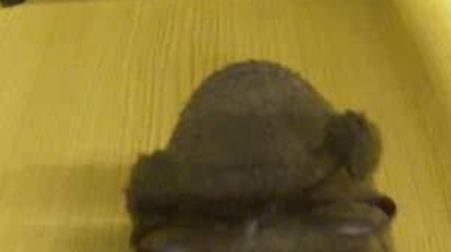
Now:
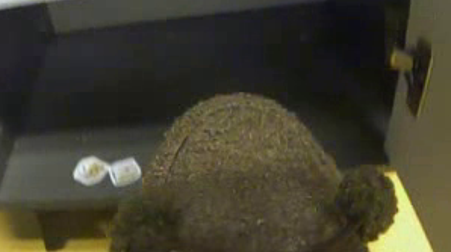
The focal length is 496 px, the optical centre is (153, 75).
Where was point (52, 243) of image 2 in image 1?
out of view
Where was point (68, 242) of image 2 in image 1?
out of view
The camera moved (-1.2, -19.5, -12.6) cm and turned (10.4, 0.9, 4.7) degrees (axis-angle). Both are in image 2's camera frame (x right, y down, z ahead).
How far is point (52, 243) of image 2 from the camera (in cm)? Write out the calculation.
Match in image 1: out of view, so can't triangulate
Depth ≈ 48.4 cm
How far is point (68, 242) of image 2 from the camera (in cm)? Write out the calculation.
Match in image 1: out of view, so can't triangulate
Depth ≈ 48.9 cm
